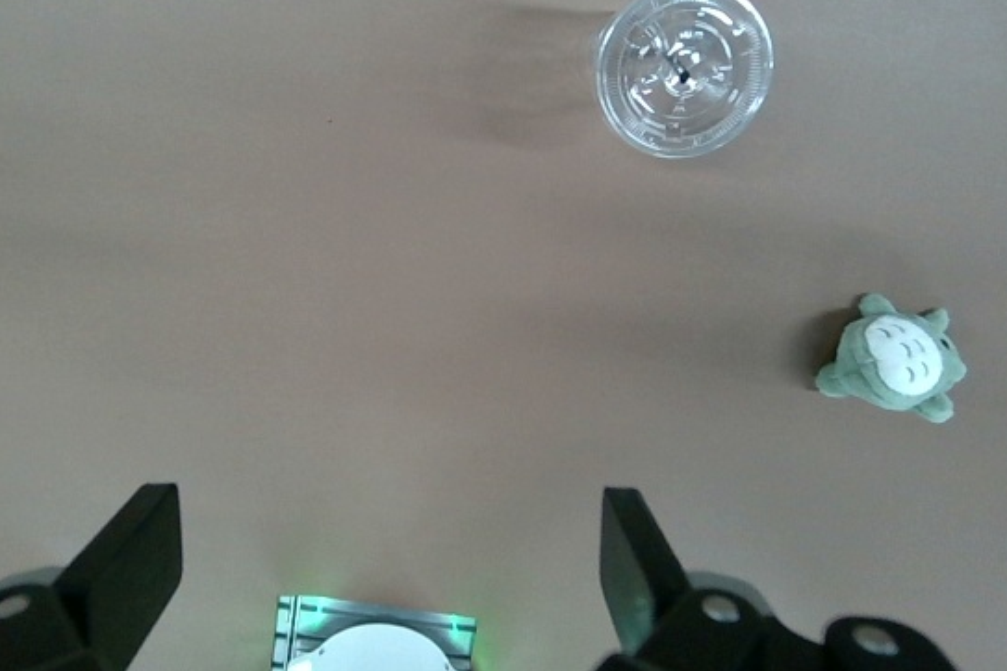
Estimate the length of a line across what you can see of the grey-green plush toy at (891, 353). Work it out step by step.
True size: about 10.2 cm
Edge pixels: (840, 341), (965, 372)
Size in pixels = sqrt((965 - 840)^2 + (372 - 341)^2) = 129 px
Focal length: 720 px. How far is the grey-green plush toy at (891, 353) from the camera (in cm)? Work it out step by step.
Distance from the camera = focal length * true size / size in pixels = 720 * 10.2 / 129 = 56.9 cm
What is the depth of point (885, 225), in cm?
57.9
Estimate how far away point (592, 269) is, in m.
0.591
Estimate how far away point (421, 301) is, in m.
0.599
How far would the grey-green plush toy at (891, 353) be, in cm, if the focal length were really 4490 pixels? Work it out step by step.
Distance from the camera = focal length * true size / size in pixels = 4490 * 10.2 / 129 = 355.0 cm
